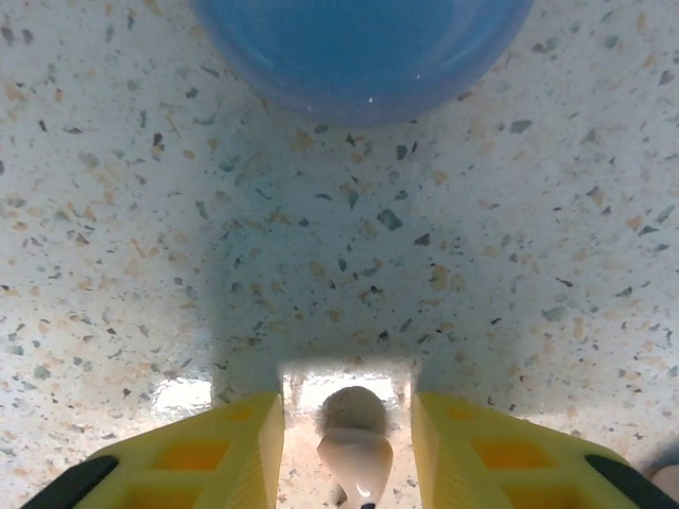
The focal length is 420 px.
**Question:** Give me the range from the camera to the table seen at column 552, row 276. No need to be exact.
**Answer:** 8cm

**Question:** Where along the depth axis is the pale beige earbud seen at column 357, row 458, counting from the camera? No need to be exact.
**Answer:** 9cm

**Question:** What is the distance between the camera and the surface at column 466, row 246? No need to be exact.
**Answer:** 8cm

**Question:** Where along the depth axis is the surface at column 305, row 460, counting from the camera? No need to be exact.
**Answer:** 10cm

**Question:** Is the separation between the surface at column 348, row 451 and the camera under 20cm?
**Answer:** yes

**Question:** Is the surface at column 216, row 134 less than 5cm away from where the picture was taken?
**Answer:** no

